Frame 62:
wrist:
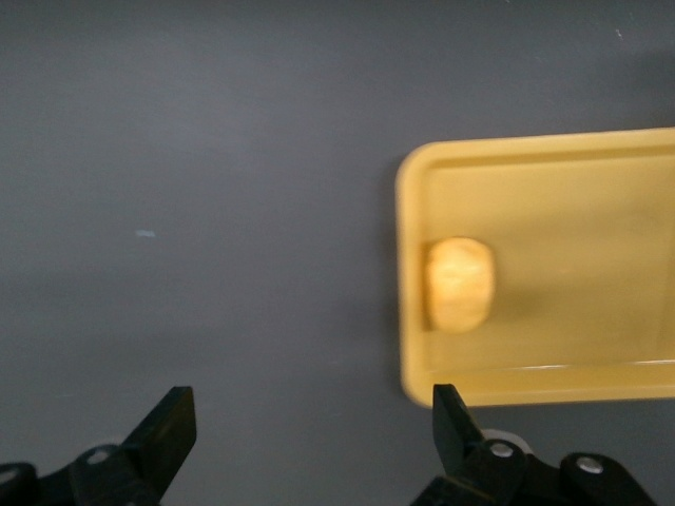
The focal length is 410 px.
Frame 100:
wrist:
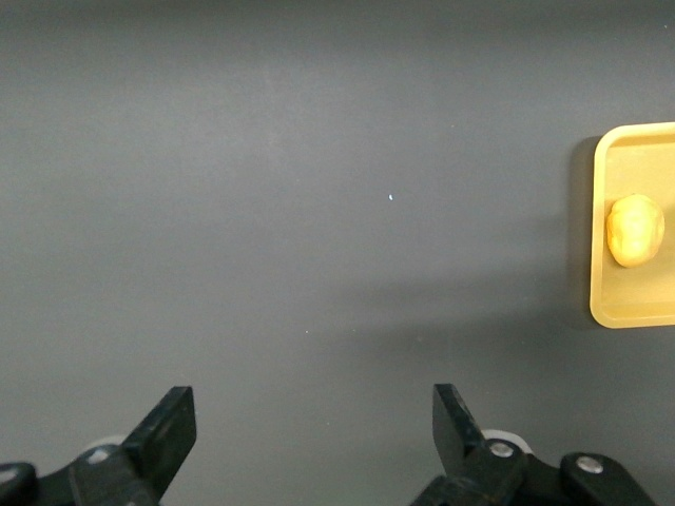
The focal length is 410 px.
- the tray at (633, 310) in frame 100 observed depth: 562 mm
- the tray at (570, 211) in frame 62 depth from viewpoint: 391 mm
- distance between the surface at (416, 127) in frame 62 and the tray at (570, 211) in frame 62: 169 mm
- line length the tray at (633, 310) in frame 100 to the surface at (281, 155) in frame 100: 529 mm
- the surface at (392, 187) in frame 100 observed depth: 549 mm
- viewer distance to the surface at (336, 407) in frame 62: 456 mm
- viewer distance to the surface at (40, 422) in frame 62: 470 mm
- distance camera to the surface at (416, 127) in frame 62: 382 mm
